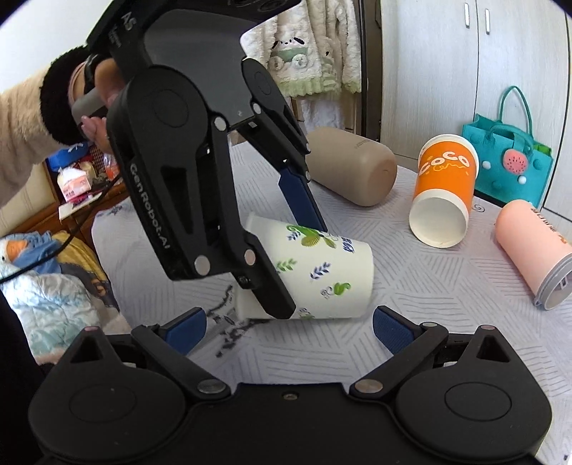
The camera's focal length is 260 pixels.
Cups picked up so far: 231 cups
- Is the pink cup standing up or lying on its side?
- Lying on its side
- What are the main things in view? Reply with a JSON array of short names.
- ["black gripper", "white cup with leaf pattern", "orange and white cup", "brown cup", "pink cup", "teal bag", "table", "white cabinet", "hanging cloth"]
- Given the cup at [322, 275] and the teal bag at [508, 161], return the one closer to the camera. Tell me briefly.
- The cup.
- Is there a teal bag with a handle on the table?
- Yes, there is
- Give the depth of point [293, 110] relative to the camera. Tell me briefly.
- Depth: 1.211 m.
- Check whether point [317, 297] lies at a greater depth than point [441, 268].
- No.
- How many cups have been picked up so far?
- 231 cups
